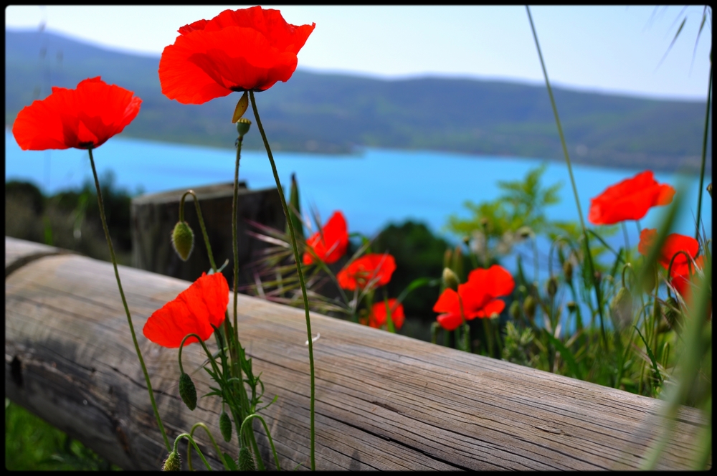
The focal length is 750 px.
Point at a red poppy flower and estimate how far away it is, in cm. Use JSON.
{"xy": [231, 55], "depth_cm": 35.8}
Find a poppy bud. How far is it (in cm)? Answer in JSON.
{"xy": [621, 307], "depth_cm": 48.2}
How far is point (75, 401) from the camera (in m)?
0.588
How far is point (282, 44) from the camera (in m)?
0.365
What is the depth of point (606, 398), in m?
0.417
